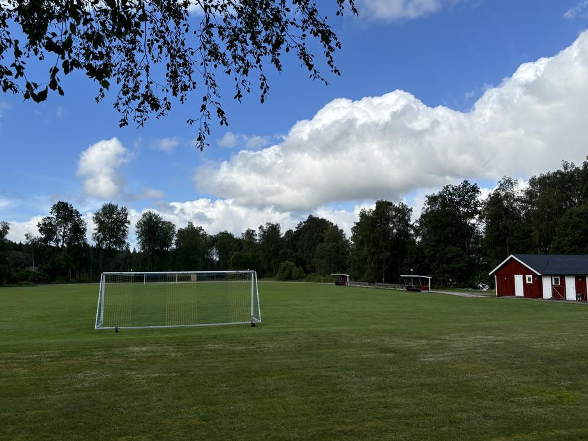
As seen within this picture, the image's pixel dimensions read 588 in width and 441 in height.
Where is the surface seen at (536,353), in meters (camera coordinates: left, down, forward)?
(-5.78, 3.16, 10.85)

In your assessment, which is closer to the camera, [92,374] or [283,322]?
[92,374]

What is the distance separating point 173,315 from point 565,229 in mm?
47182

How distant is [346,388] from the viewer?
25.8 feet

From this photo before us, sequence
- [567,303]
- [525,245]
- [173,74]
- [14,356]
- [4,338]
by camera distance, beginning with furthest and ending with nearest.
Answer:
[525,245], [567,303], [4,338], [14,356], [173,74]

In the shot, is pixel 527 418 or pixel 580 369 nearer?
pixel 527 418

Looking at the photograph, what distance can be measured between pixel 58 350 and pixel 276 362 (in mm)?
5906

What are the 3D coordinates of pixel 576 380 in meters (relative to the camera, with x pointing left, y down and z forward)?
(-5.12, 2.89, 8.24)

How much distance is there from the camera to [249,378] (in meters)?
8.60

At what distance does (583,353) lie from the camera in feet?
35.0

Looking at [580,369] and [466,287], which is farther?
[466,287]

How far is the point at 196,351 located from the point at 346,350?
12.4 feet

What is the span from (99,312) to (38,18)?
17.9m

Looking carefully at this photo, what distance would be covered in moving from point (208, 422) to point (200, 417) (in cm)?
27

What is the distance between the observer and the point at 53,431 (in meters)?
5.91

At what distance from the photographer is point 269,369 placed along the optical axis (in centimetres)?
940

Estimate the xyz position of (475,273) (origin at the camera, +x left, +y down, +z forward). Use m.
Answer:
(-28.17, 8.22, 70.69)

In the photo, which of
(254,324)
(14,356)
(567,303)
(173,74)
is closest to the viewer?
(173,74)

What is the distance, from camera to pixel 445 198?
78039 mm

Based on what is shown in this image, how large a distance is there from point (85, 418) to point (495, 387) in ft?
21.4

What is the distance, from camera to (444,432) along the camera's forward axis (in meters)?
5.72

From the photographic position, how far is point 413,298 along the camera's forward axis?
128ft

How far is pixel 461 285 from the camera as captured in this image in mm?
66902
